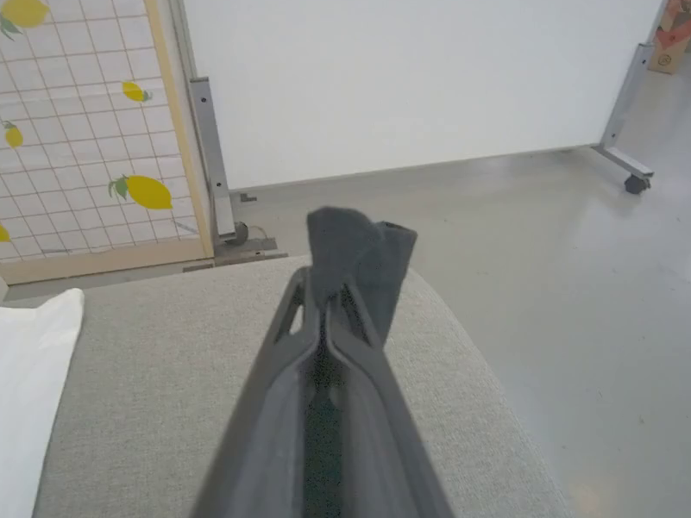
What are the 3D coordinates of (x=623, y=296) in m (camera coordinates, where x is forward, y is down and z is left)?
(0.900, 0.075, -0.551)

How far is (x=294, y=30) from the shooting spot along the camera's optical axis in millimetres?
836

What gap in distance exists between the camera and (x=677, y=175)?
1.25m

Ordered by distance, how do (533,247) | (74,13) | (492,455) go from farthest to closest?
(533,247) → (74,13) → (492,455)

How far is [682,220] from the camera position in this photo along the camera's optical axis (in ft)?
3.58

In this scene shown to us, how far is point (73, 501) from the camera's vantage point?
26.7 cm

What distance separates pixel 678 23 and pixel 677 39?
2.72 inches

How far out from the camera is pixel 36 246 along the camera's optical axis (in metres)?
0.82

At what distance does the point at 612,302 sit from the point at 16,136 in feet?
3.78

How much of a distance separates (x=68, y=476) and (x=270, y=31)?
820 mm

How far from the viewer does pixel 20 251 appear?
81.8cm

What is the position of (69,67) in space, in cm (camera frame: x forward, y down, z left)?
(62.8, -30.8, 44.3)

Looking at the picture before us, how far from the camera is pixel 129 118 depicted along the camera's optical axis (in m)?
0.70

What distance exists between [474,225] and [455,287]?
235mm

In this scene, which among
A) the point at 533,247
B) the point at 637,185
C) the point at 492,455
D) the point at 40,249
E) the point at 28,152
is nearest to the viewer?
the point at 492,455

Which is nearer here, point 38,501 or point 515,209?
point 38,501

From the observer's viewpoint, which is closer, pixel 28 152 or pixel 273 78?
pixel 28 152

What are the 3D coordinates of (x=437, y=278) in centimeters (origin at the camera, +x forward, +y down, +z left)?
(91.5, 4.1, -19.0)

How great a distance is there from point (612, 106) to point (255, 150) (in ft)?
3.08

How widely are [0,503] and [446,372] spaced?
33.8 centimetres

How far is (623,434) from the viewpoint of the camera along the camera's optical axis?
27.04 inches

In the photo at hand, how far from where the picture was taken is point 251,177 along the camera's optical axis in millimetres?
1027

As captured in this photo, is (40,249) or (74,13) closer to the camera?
(74,13)
